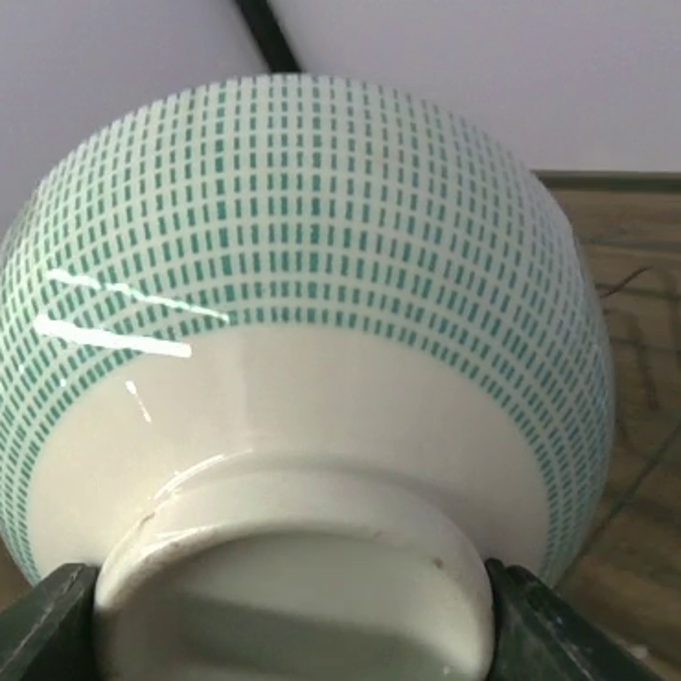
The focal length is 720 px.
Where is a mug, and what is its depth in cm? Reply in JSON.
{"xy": [291, 376], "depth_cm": 8.2}
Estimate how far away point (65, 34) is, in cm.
73.4
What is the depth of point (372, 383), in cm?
8.3
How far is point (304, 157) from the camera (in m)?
0.089
